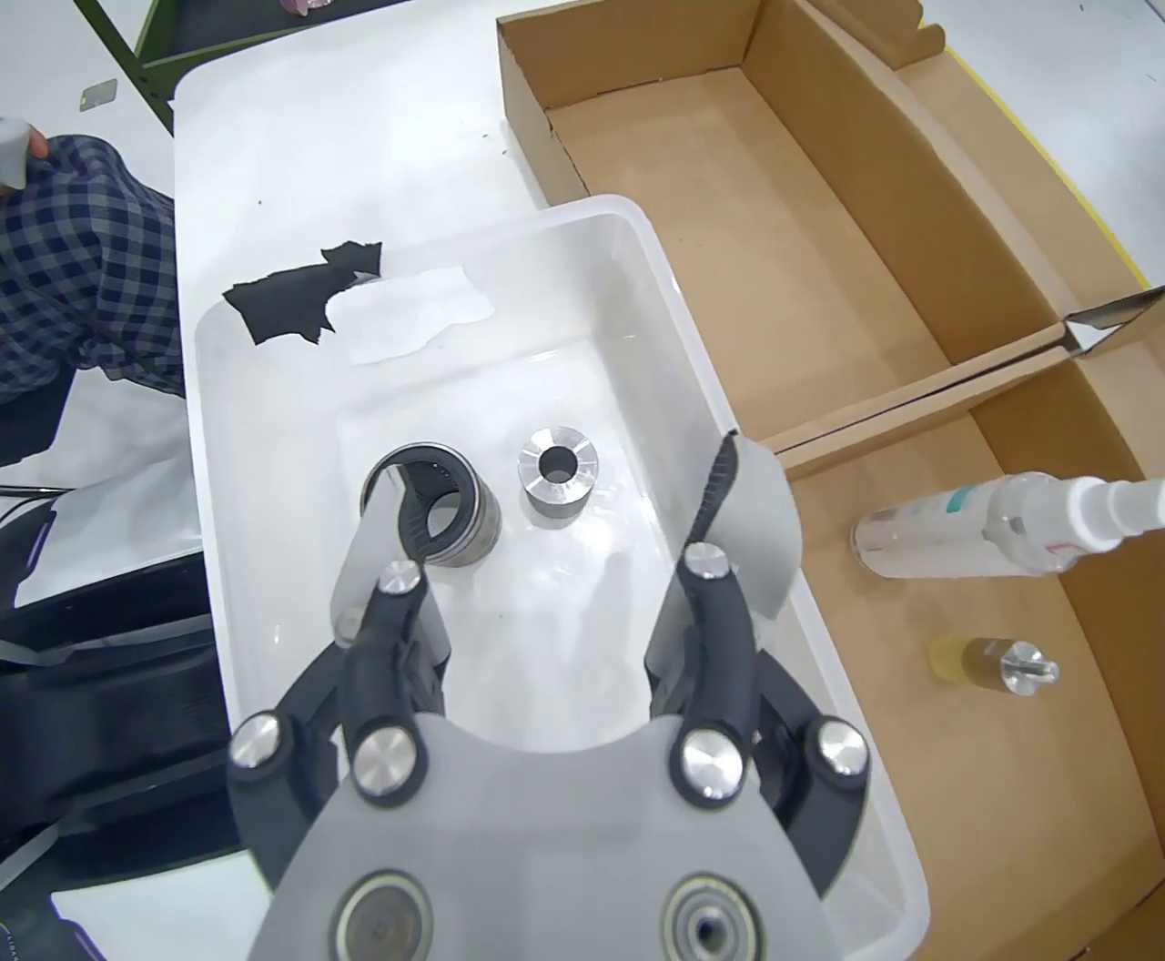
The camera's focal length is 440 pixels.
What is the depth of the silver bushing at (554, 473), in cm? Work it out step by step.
Real span ≈ 3.8 cm
Edge pixels: (518, 473), (598, 473)
Span in pixels = 598 - 518 = 80 px
Depth = focal length × real span / span in pixels = 440 × 3.8 / 80 = 20.9 cm
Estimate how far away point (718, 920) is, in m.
0.043
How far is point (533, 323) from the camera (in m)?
0.250
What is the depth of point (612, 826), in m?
0.051
